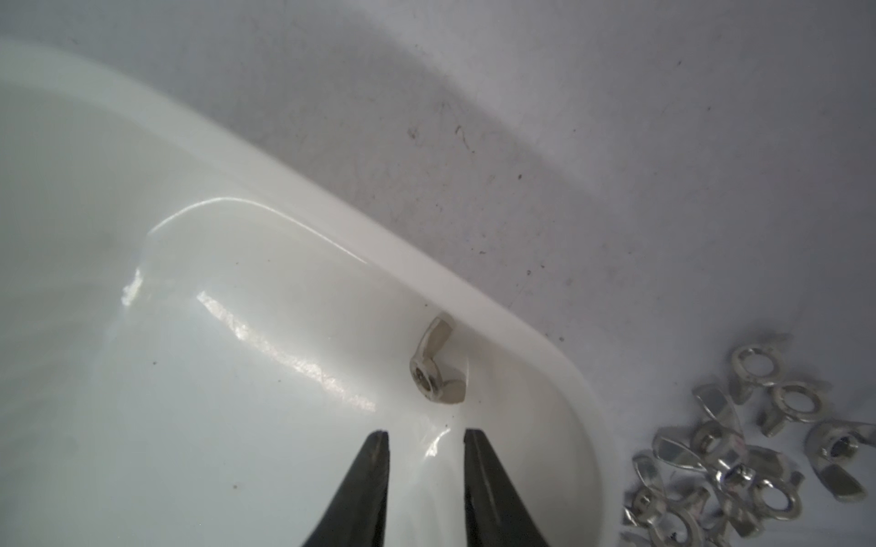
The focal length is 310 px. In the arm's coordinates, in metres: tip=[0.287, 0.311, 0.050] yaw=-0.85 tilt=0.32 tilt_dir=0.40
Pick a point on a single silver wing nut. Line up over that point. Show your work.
Single silver wing nut: pixel (424, 375)
Going straight down, the gripper lands at: (423, 393)
Gap right in the picture ~ 0.000 m
Gap up in the picture ~ 0.008 m
Picture right, in the arm's axes = (cos(yaw), sin(yaw)) = (cos(-0.85), sin(-0.85)) = (0.660, -0.751)
Picture up, in the arm's axes = (-sin(yaw), cos(yaw)) = (0.751, 0.660)
Move = gap right * picture right + gap up * picture up = 0.000 * (0.660, -0.751) + 0.008 * (0.751, 0.660) = (0.006, 0.005) m
New position = tip + move = (0.287, 0.311) + (0.006, 0.005) = (0.293, 0.316) m
Length of the move = sqrt(0.006**2 + 0.005**2) = 0.008 m
Already lined up (within 0.02 m)? 0.008 < 0.02, so yes
